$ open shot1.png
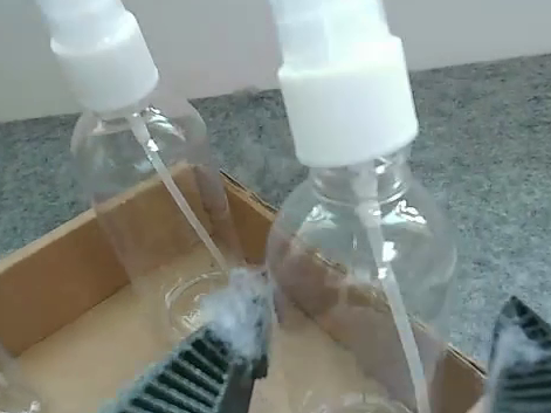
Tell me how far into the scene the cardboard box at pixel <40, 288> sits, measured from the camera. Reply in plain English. It's 20.4 centimeters away.
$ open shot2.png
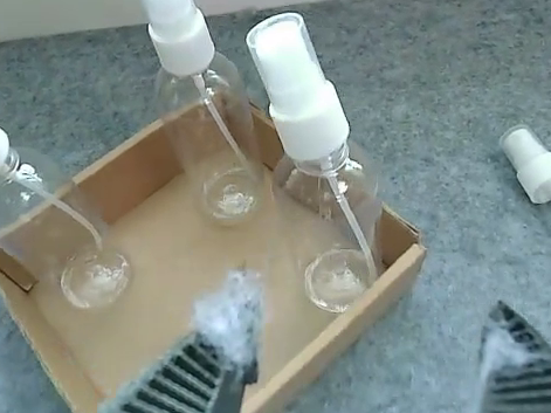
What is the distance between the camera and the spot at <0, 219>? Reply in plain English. About 21.1 centimeters from the camera.
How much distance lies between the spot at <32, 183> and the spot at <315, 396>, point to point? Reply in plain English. 14.9 centimeters
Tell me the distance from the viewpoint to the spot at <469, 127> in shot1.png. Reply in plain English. Its depth is about 28.0 centimeters.
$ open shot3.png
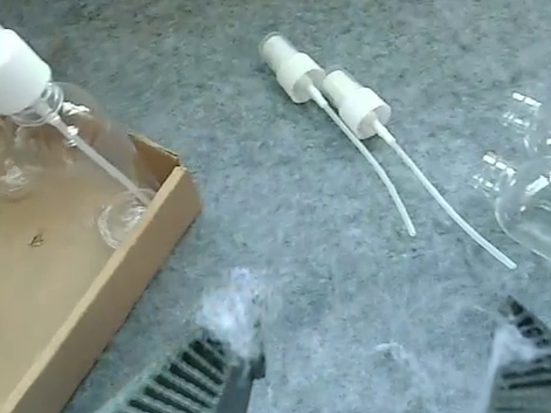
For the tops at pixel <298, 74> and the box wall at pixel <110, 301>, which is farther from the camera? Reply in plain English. The tops, it's more distant.
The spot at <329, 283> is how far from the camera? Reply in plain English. 25.5 centimeters.
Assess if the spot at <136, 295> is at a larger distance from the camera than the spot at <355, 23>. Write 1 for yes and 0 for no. 0
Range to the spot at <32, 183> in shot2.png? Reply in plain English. 20.6 centimeters.
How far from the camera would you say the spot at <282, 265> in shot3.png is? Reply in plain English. About 26.2 centimeters from the camera.
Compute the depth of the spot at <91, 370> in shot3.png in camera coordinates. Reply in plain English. The camera is 24.8 centimeters from the spot at <91, 370> in shot3.png.
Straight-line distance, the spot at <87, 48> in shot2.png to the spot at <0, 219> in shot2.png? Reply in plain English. Estimated: 22.9 centimeters.
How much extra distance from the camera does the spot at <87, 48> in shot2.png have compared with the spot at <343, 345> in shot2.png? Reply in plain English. Looks like 17.1 centimeters.
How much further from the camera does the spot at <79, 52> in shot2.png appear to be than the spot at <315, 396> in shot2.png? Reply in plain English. Roughly 16.5 centimeters.
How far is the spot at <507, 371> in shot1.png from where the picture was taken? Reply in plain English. Close to 9.4 centimeters.
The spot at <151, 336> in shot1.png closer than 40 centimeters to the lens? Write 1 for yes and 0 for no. 1
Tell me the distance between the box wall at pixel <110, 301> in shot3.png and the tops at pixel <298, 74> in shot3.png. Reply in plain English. 15.2 centimeters or so.
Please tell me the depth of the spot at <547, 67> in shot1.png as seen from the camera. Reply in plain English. Close to 30.9 centimeters.
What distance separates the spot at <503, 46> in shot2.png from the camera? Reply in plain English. Estimated at 33.9 centimeters.
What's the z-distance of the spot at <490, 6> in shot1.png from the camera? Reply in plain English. 30.6 centimeters.
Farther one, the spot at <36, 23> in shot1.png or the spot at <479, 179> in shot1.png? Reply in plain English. That would be the spot at <36, 23> in shot1.png.
